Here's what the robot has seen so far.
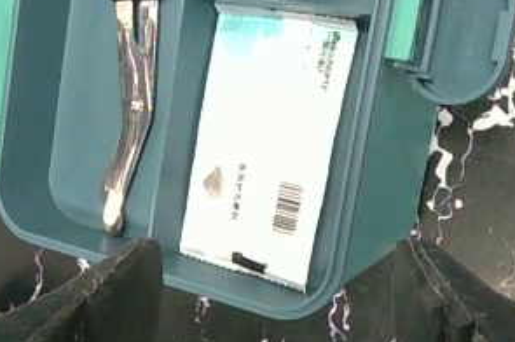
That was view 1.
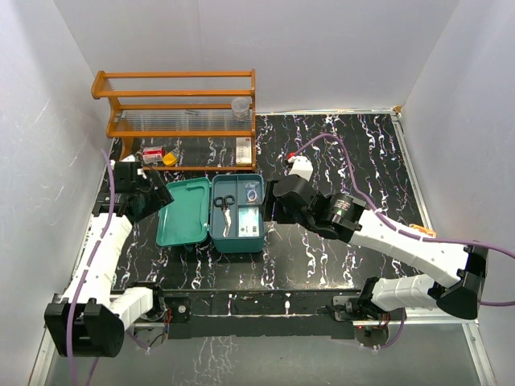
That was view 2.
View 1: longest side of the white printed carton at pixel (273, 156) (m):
0.10
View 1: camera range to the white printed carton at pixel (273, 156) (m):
0.26
